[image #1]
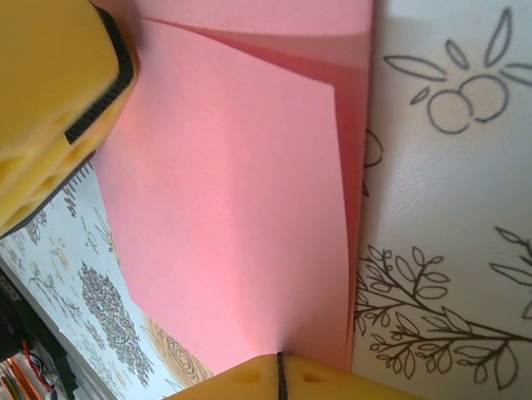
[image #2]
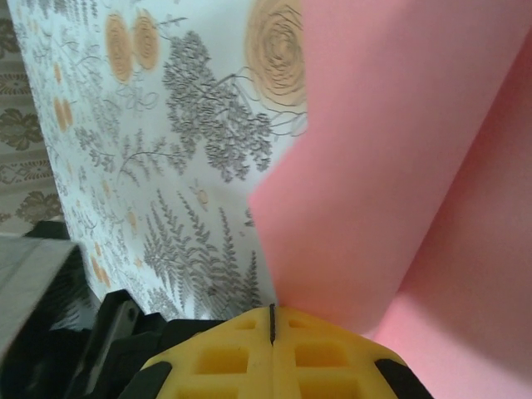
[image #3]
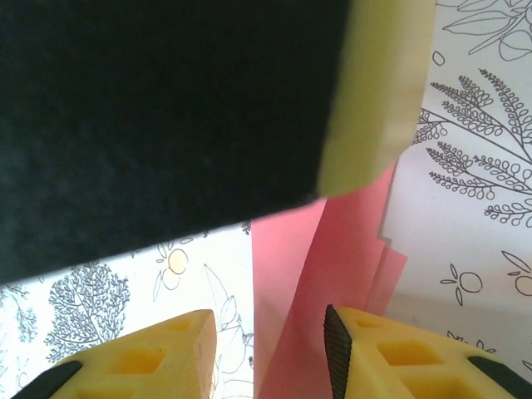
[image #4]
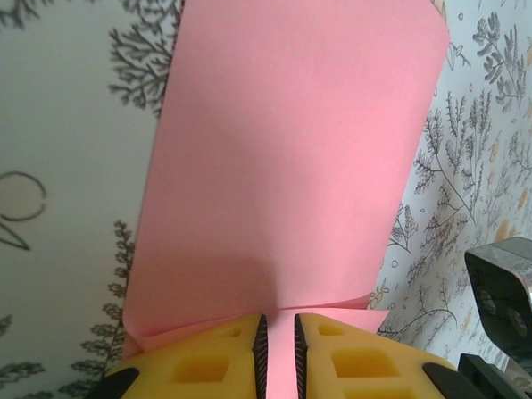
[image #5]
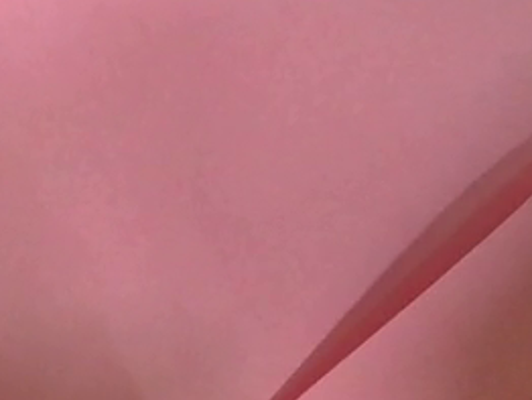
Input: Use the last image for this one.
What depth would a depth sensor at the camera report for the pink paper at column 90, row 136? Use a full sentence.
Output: As far as I can tell, the pink paper at column 90, row 136 is 3.3 in from the camera.
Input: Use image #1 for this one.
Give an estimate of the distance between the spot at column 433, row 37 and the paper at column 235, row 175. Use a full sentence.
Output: The straight-line distance between the spot at column 433, row 37 and the paper at column 235, row 175 is 1.7 in.
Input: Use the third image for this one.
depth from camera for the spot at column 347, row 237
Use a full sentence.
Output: The depth at the spot at column 347, row 237 is 4.3 in.
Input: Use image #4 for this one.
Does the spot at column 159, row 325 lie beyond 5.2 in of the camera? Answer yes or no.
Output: no
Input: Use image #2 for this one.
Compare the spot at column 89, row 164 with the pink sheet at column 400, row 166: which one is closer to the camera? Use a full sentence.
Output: From the camera's viewpoint, the closer of the spot at column 89, row 164 and the pink sheet at column 400, row 166 is the pink sheet at column 400, row 166.
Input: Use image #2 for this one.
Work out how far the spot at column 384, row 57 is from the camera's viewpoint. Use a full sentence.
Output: From where the picture was taken, the spot at column 384, row 57 is about 3.1 in away.
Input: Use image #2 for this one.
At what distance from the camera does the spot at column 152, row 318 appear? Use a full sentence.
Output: The camera's distance to the spot at column 152, row 318 comes out to 6.6 in.
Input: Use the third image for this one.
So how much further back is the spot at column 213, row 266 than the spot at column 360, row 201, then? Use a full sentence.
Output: The depth gap between the spot at column 360, row 201 and the farther spot at column 213, row 266 is 0.8 in.
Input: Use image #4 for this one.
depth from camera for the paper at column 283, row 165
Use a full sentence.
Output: Along the camera's viewing axis, the paper at column 283, row 165 is 3.3 in out.
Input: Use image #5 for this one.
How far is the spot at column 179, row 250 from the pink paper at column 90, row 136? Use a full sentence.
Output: distance from the spot at column 179, row 250 to the pink paper at column 90, row 136 is roughly 0.6 in
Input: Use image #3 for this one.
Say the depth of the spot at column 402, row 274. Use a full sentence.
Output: The spot at column 402, row 274 sits 3.9 in from the camera.
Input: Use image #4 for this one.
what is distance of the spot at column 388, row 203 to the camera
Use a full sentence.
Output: As far as I can tell, the spot at column 388, row 203 is 4.9 in from the camera.
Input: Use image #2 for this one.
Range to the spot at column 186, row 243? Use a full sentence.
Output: The spot at column 186, row 243 lies at roughly 8.0 in from the camera.
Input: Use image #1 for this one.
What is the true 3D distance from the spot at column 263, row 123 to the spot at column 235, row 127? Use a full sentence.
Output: The segment joining the spot at column 263, row 123 and the spot at column 235, row 127 has a length of 0.3 in.
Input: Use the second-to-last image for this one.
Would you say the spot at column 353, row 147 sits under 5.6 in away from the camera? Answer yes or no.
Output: yes
